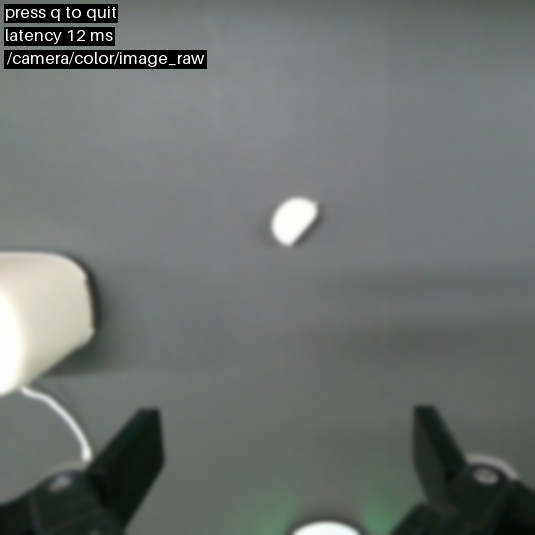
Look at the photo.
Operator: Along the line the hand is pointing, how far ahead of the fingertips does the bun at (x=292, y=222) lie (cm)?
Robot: 38.6
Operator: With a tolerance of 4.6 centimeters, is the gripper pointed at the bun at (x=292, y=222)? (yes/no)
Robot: no
